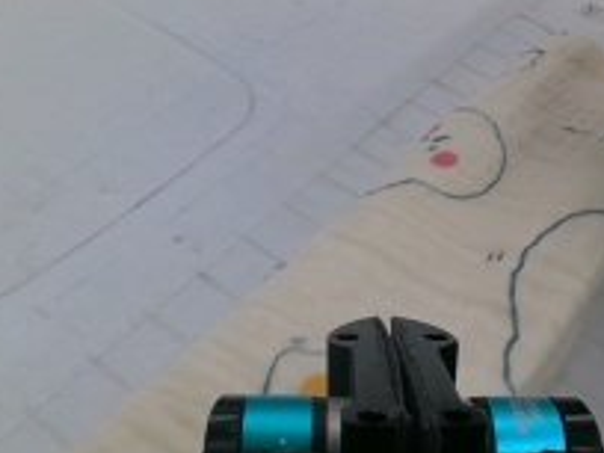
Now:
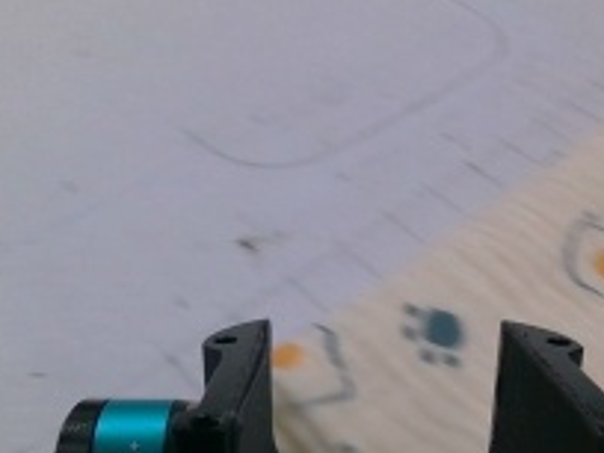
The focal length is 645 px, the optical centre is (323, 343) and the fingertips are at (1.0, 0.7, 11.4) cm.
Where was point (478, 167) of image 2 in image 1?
[210, 275]
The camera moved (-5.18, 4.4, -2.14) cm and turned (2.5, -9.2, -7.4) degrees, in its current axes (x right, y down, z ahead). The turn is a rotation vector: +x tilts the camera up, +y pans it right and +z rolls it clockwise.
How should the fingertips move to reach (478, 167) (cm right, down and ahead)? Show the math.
Match in image 1: (210, 275)
Lens distortion: small
Without the rotation = (210, 275) rotated by (-2.5, 9.2, 7.4) degrees = (322, 297)
Shift in x = 322 - 478 = -156 px
Pixels from centre = 322 - 323 = -1 px
Depth = (focal length * move right - pixels from centre * move ahead) / shift = (645 * (-5.18) - (-1) * (-2.14)) / (-156) = (-3341.1 - 2.14) / (-156) = -3343.24 / (-156) = 21.4 cm
Right of the camera = (x - centre x) * depth / focal length = (478 - 323) * 21.4 / 645 = 5.1 cm
Down from the camera = (y - centre y) * depth / focal length = (167 - 343) * 21.4 / 645 = -5.8 cm
From the fingertips = (right, down, depth) - fingertips = (5.1, -5.8, 21.4) - (1.0, 0.7, 11.4) = (4.1, -6.5, 10.0) cm
Between the fingers? no
